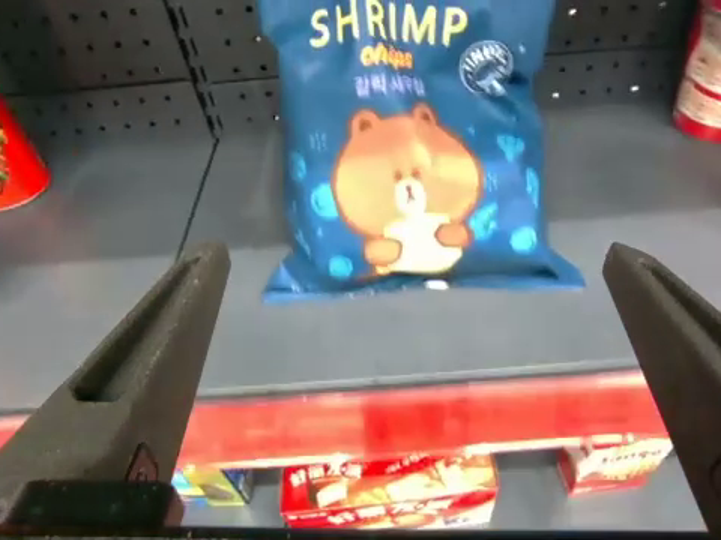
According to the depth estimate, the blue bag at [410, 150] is 267 mm from the camera.
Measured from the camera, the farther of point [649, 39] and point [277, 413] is point [649, 39].
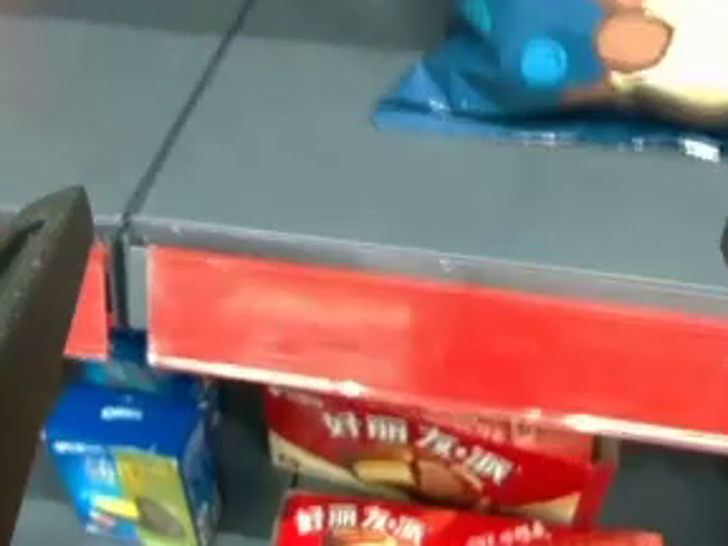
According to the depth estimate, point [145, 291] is 269 mm from the camera.
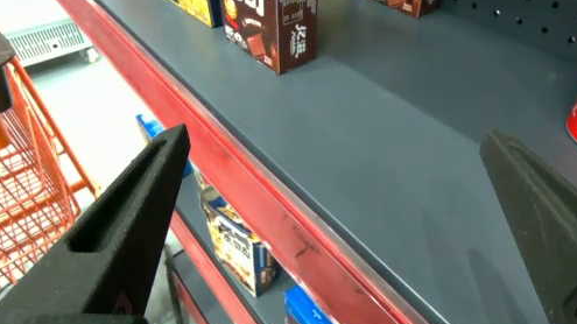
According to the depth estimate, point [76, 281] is 73 mm from the camera.
